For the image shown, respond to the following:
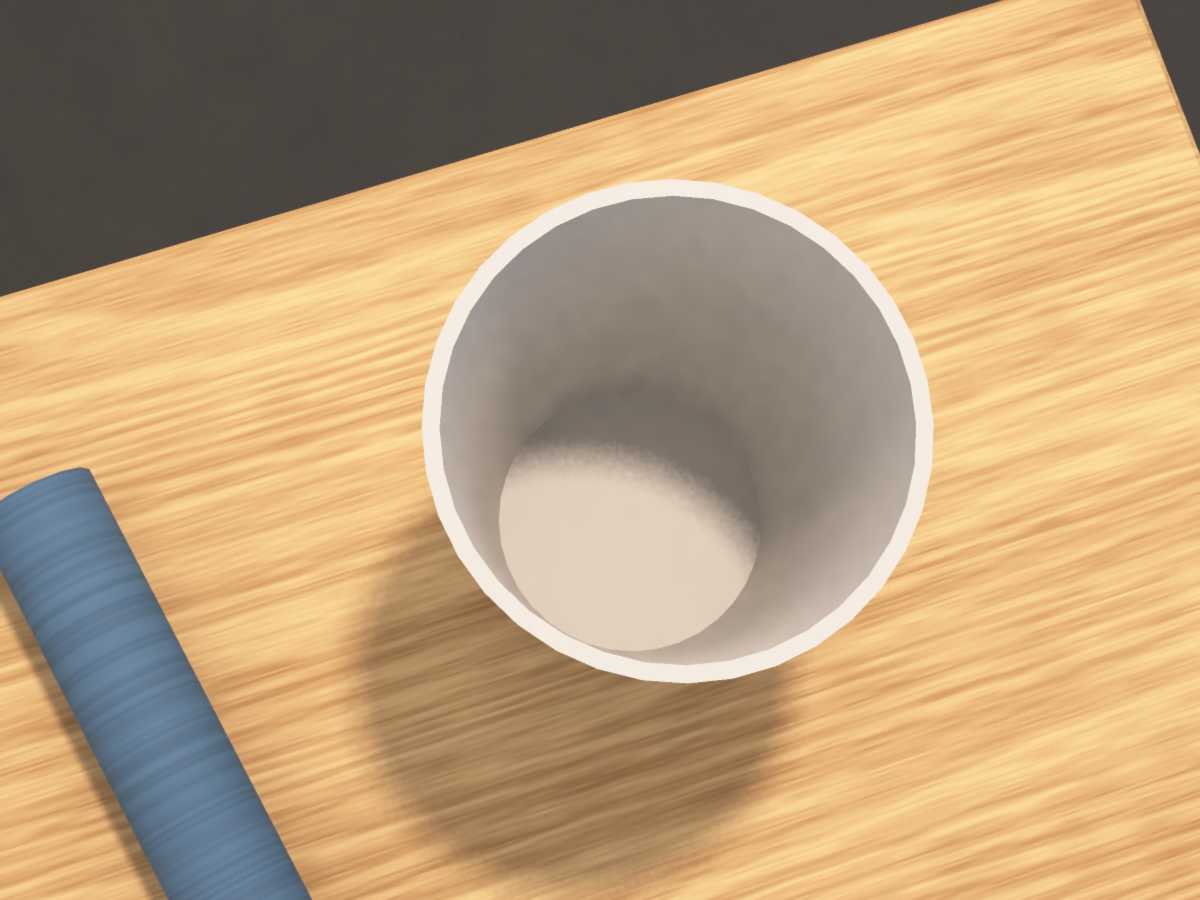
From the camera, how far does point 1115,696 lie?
50.7 centimetres

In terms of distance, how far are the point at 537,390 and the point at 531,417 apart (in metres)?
0.013

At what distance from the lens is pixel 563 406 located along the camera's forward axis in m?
0.505

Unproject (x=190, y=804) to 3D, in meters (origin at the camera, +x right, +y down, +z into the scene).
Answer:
(-0.080, 0.069, 0.463)

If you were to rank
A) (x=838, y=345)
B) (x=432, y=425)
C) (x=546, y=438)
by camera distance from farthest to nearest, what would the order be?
(x=546, y=438), (x=838, y=345), (x=432, y=425)

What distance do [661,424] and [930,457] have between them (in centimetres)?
10.8

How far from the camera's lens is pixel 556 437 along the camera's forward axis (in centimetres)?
50.5

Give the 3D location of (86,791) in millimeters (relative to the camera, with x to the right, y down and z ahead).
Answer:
(-105, 70, 487)

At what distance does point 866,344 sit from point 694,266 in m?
0.038

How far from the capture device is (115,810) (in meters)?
0.487

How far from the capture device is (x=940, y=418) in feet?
1.693

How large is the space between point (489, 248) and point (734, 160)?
58mm

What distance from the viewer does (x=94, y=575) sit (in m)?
0.471

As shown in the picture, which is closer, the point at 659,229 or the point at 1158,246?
the point at 659,229

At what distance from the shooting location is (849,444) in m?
0.445

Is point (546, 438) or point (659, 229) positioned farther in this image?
point (546, 438)

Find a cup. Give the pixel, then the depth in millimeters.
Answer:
(677, 431), 507 millimeters

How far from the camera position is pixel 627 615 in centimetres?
49.8
